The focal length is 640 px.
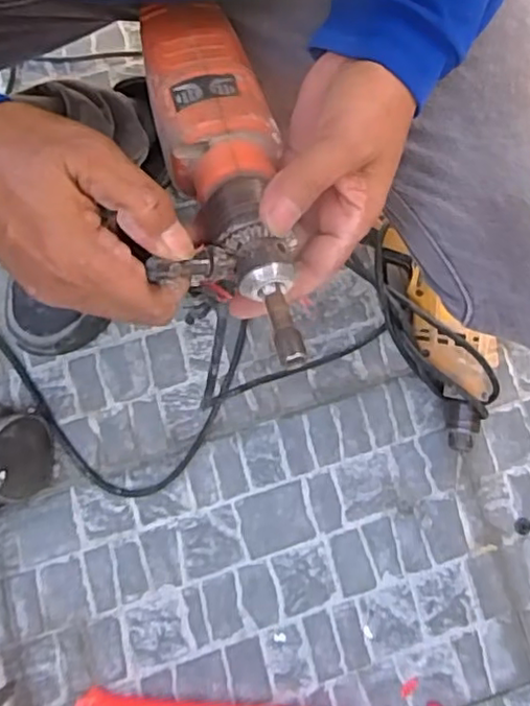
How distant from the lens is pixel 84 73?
715mm

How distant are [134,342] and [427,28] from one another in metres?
0.477

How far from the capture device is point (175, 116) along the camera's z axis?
33.0 centimetres

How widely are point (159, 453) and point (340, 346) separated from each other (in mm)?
206

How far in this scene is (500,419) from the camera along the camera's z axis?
64.6 cm

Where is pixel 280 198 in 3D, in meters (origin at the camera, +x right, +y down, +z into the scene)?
(0.007, -0.071, 0.292)

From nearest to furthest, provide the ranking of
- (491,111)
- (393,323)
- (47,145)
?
(47,145), (491,111), (393,323)

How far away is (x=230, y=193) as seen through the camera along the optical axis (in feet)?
1.040

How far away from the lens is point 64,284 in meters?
0.281

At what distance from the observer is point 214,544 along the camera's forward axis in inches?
26.57

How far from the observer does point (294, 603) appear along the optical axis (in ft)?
2.179

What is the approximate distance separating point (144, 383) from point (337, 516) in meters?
0.232

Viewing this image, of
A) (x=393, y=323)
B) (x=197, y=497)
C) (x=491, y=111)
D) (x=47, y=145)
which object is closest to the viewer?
(x=47, y=145)

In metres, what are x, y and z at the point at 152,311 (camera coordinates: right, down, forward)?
(-0.048, -0.020, 0.292)

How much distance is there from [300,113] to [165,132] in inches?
2.86

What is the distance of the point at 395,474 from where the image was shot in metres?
0.659

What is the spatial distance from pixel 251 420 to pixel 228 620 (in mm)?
182

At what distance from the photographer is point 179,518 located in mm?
678

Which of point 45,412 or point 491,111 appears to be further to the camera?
point 45,412

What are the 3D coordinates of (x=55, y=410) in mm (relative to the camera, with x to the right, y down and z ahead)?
(-203, 51, 697)

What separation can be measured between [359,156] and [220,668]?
0.544 meters

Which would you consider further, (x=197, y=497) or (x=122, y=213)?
(x=197, y=497)

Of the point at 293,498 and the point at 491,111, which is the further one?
the point at 293,498
